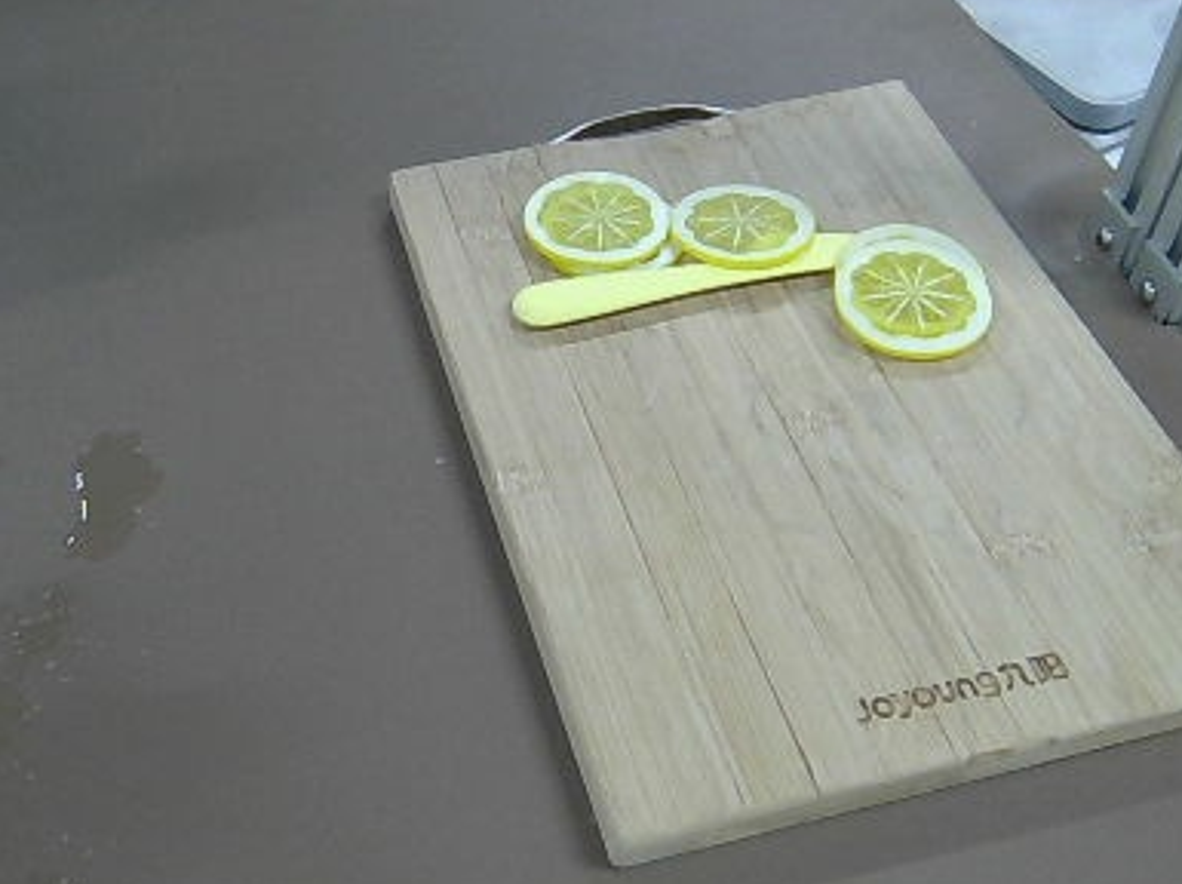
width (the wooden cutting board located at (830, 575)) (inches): 9.4
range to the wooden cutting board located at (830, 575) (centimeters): 47.1
